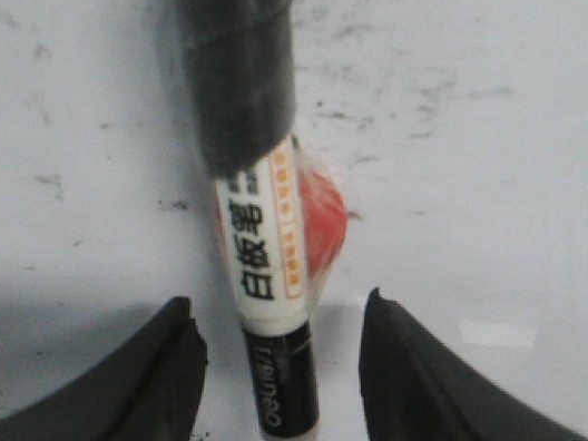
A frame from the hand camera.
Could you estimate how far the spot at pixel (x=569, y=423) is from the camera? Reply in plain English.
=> The distance between the lens and the spot at pixel (x=569, y=423) is 15.6 cm.
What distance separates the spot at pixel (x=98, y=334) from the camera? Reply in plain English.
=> By my estimate, the spot at pixel (x=98, y=334) is 14.3 cm from the camera.
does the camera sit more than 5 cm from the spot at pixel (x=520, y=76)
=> Yes.
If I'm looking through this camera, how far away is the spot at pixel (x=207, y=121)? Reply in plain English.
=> The z-distance from the camera to the spot at pixel (x=207, y=121) is 9.2 cm.
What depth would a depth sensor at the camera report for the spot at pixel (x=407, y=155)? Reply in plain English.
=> Looking through the camera, the spot at pixel (x=407, y=155) is about 12.1 cm away.
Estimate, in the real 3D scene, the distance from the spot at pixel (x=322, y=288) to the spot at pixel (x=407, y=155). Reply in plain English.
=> Between the spot at pixel (x=322, y=288) and the spot at pixel (x=407, y=155), the distance is 3.7 cm.
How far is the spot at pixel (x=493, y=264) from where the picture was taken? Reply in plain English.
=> From where the picture was taken, the spot at pixel (x=493, y=264) is about 13.4 cm away.
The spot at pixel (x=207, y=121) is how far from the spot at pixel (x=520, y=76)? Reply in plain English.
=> The spot at pixel (x=520, y=76) and the spot at pixel (x=207, y=121) sit about 6.6 cm from each other.
